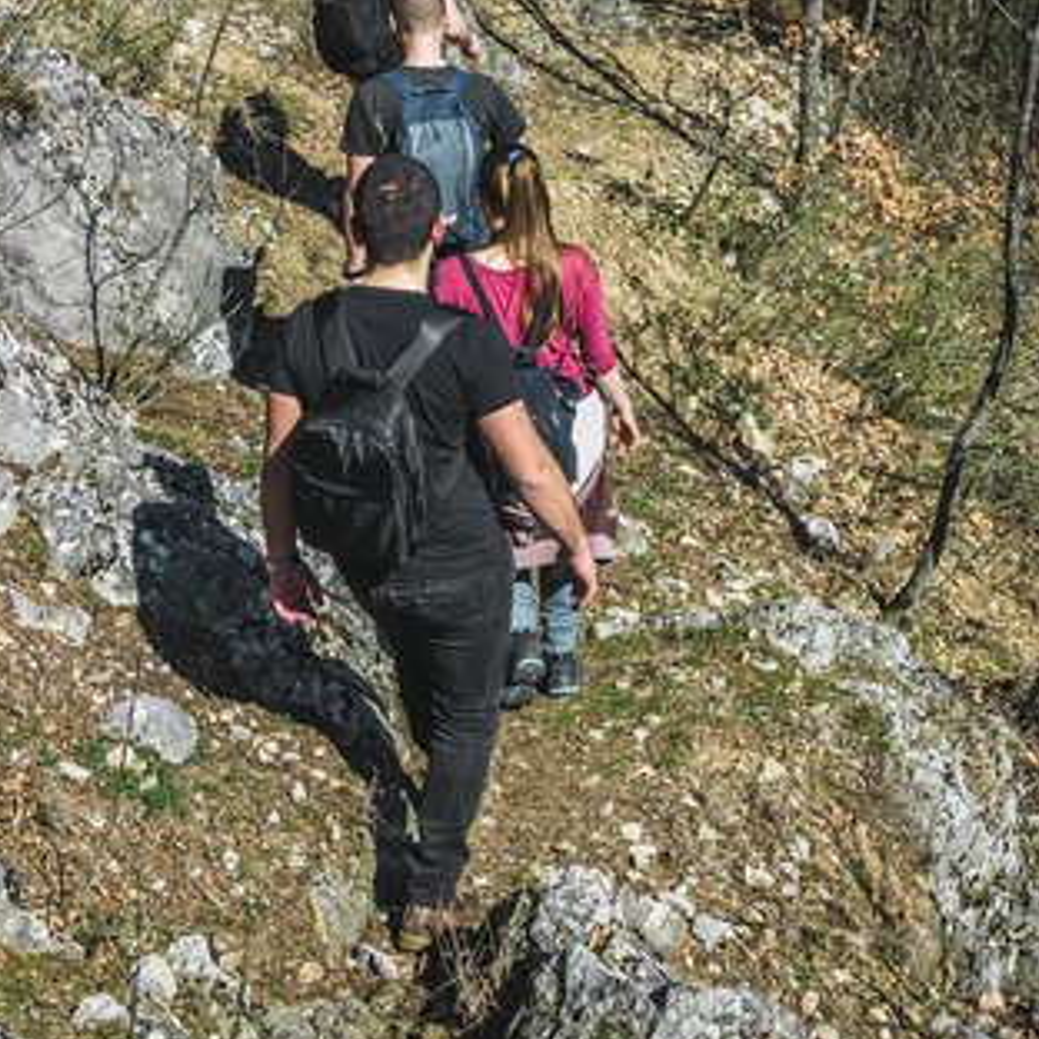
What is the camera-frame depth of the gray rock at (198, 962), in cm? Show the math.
Opposite edges: (165, 950), (231, 978)
Physical size parallel to the image plane ≈ 15.7 cm
Size in pixels = √((231 - 165)² + (978 - 950)²) = 72 px
Focal length ≈ 1690 px
Depth = focal length · physical size / size in pixels = 1690 · 15.7 / 72 = 368.5 cm
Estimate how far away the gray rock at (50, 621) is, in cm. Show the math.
Opposite edges: (12, 608), (89, 630)
Physical size parallel to the image plane ≈ 20.9 cm
Size in pixels = √((89 - 12)² + (630 - 608)²) = 80 px
Depth = focal length · physical size / size in pixels = 1690 · 20.9 / 80 = 441.5 cm
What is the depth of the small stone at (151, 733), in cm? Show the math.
Opposite edges: (110, 705), (198, 746)
Physical size parallel to the image plane ≈ 24.3 cm
Size in pixels = √((198 - 110)² + (746 - 705)²) = 97 px
Depth = focal length · physical size / size in pixels = 1690 · 24.3 / 97 = 423.4 cm
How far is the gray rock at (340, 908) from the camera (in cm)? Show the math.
Opposite edges: (339, 869), (339, 949)
Physical size parallel to the image plane ≈ 19.2 cm
Size in pixels = 949 - 869 = 80 px
Depth = focal length · physical size / size in pixels = 1690 · 19.2 / 80 = 405.6 cm
